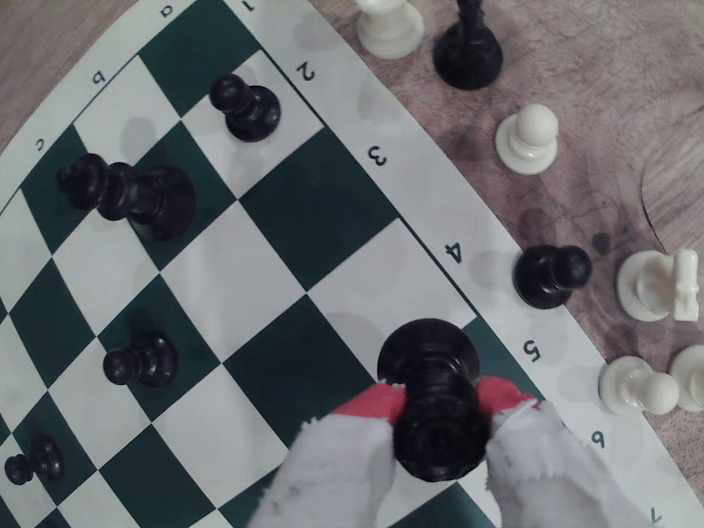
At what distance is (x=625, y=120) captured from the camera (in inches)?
6.81

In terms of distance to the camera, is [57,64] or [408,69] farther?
[57,64]

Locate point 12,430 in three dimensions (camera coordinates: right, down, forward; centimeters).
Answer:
(-15.2, 7.0, 20.7)

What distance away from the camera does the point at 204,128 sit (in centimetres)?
19.4

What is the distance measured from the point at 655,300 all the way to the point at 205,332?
139mm

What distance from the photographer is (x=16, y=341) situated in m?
0.207

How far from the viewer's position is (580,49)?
6.91 inches

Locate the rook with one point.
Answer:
(435,401)

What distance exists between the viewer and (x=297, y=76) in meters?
0.189

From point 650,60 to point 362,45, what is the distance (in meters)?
0.098

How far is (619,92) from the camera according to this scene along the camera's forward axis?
173 millimetres

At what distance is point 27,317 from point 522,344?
187mm

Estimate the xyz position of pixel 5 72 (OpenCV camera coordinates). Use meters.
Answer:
(-0.167, -0.090, 0.215)

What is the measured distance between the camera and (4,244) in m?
0.209

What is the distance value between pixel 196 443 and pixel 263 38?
0.458ft

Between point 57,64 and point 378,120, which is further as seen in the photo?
point 57,64

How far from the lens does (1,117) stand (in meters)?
0.213

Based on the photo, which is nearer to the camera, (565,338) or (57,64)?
(565,338)
